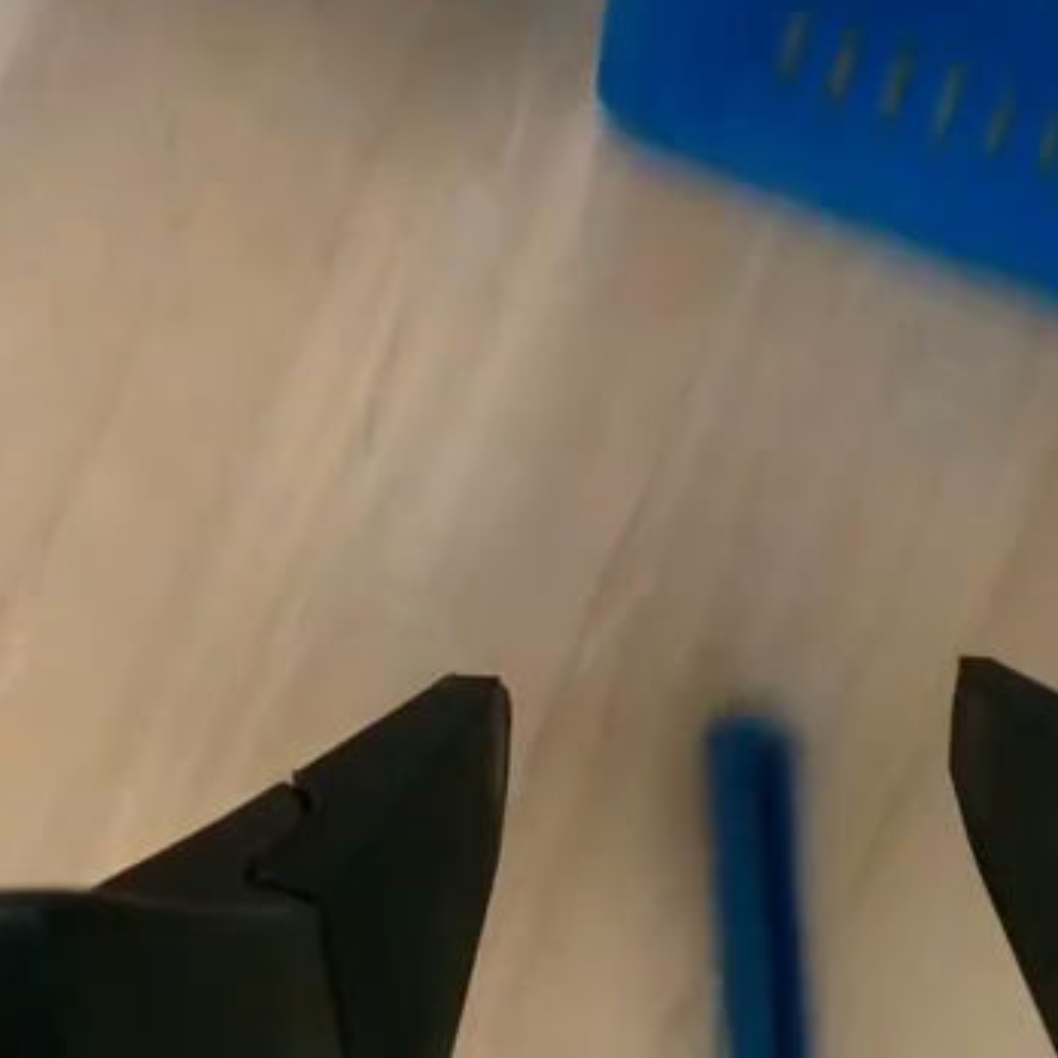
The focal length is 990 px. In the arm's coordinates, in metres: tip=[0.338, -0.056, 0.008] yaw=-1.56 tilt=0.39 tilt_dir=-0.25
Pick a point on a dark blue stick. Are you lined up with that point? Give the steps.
Dark blue stick: pixel (755, 874)
Going straight down, the gripper lands at: (700, 674)
Error right in the image ≈ 0.007 m
Error up in the image ≈ -0.026 m
Image right, in the arm's axes = (cos(yaw), sin(yaw)) = (cos(-1.56), sin(-1.56)) = (0.011, -1.000)
Image up, in the arm's axes = (-sin(yaw), cos(yaw)) = (1.000, 0.011)
Move = error right × image right + error up × image up = 0.007 × (0.011, -1.000) + (-0.026) × (1.000, 0.011) = (-0.026, -0.007) m
Target = tip + move = (0.338, -0.056) + (-0.026, -0.007) = (0.312, -0.063) m
Distance to move = √((-0.026)² + (-0.007)²) = 0.027 m
Lined up (within 0.02 m)? 0.027 ≥ 0.02, so no
